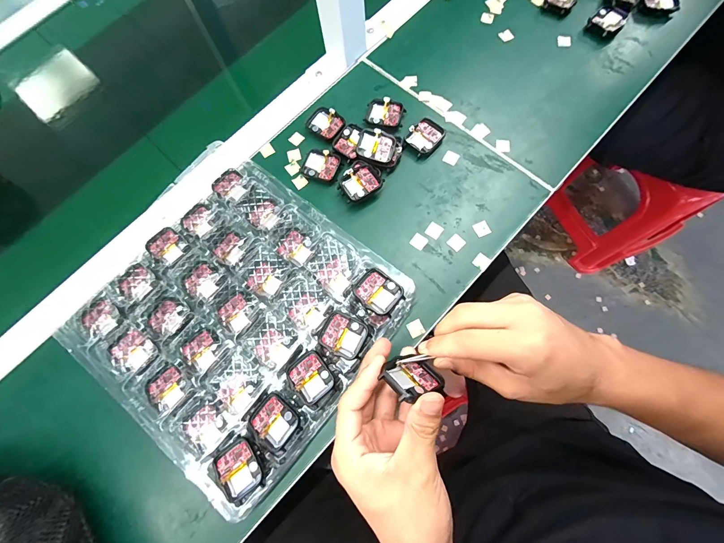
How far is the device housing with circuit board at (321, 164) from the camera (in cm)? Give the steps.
Edges: (305, 158), (338, 170)
Real size ≈ 4.2 cm
Size in pixels = √((338 − 305)² + (170 − 158)²) = 35 px
Focal length ≈ 320 px
Distance = focal length × real size / size in pixels = 320 × 4.2 / 35 = 38.4 cm
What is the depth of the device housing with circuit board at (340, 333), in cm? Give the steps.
Edges: (324, 326), (363, 346)
Real size ≈ 4.3 cm
Size in pixels = √((363 − 324)² + (346 − 326)²) = 44 px
Distance = focal length × real size / size in pixels = 320 × 4.3 / 44 = 31.3 cm
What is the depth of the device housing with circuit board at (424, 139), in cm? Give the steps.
Edges: (442, 127), (418, 155)
Real size ≈ 4.5 cm
Size in pixels = √((442 − 418)² + (155 − 127)²) = 37 px
Distance = focal length × real size / size in pixels = 320 × 4.5 / 37 = 38.9 cm
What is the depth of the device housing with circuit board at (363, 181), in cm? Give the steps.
Edges: (344, 196), (376, 168)
Real size ≈ 4.9 cm
Size in pixels = √((376 − 344)² + (196 − 168)²) = 43 px
Distance = focal length × real size / size in pixels = 320 × 4.9 / 43 = 36.5 cm
